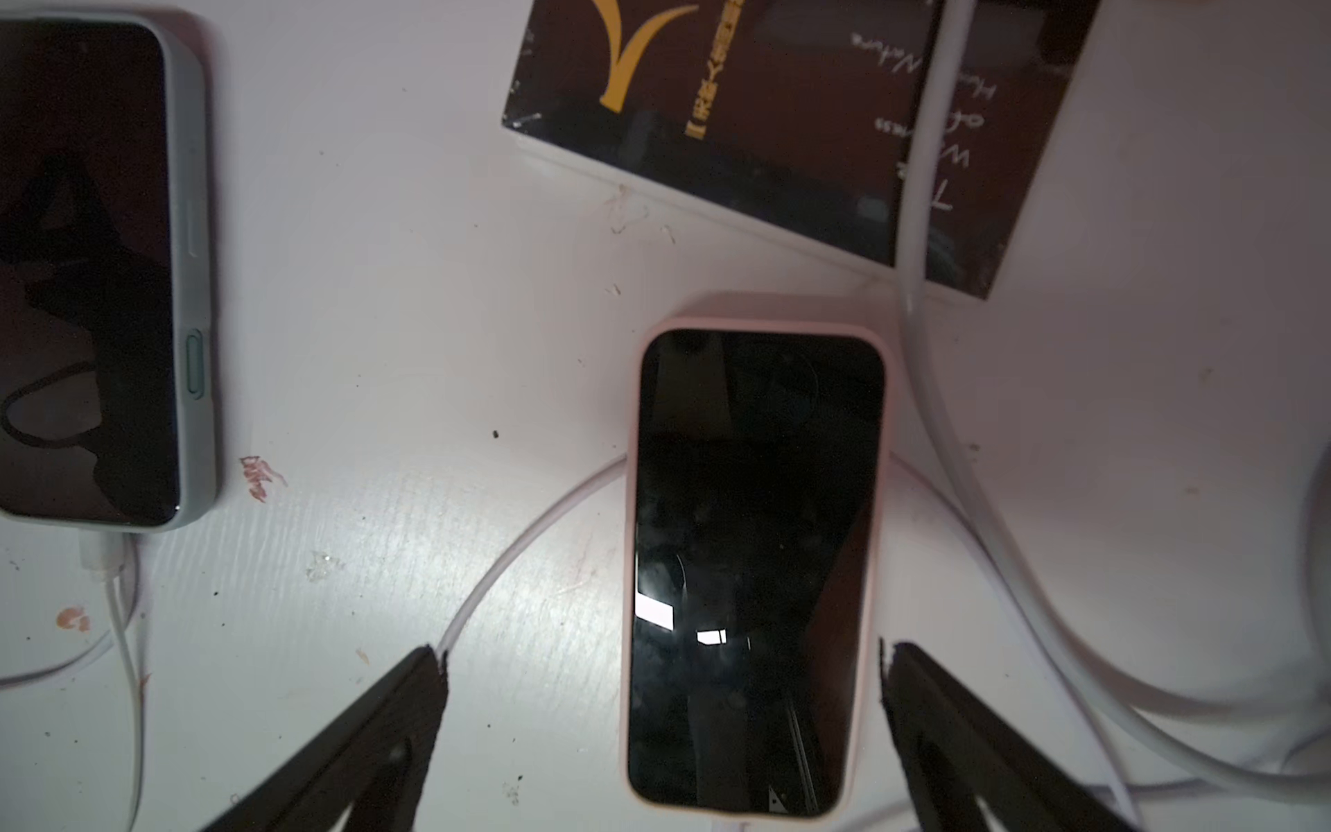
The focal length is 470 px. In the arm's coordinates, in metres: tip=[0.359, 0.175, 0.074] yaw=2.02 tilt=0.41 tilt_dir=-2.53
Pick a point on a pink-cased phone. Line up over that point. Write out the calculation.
Pink-cased phone: at (755, 569)
Going straight down, the gripper lands at: (670, 575)
Offset right in the image ~ 0.026 m
Offset up in the image ~ 0.003 m
Image right, in the arm's axes = (cos(yaw), sin(yaw)) = (cos(2.02), sin(2.02)) = (-0.434, 0.901)
Image up, in the arm's axes = (-sin(yaw), cos(yaw)) = (-0.901, -0.434)
Move = offset right * image right + offset up * image up = 0.026 * (-0.434, 0.901) + 0.003 * (-0.901, -0.434) = (-0.014, 0.022) m
New position = tip + move = (0.359, 0.175) + (-0.014, 0.022) = (0.345, 0.197) m
Length of the move = sqrt((-0.014)**2 + 0.022**2) = 0.026 m
Lined up already (within 0.02 m)? 0.026 >= 0.02, so no
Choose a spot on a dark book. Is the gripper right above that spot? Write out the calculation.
Dark book: at (755, 107)
Going straight down, the gripper lands at: (670, 575)
Offset right in the image ~ 0.023 m
Offset up in the image ~ 0.126 m
Image right, in the arm's axes = (cos(yaw), sin(yaw)) = (cos(2.02), sin(2.02)) = (-0.434, 0.901)
Image up, in the arm's axes = (-sin(yaw), cos(yaw)) = (-0.901, -0.434)
Move = offset right * image right + offset up * image up = 0.023 * (-0.434, 0.901) + 0.126 * (-0.901, -0.434) = (-0.124, -0.034) m
New position = tip + move = (0.359, 0.175) + (-0.124, -0.034) = (0.235, 0.141) m
Length of the move = sqrt((-0.124)**2 + (-0.034)**2) = 0.129 m
Lined up (within 0.02 m)? 0.129 >= 0.02, so no
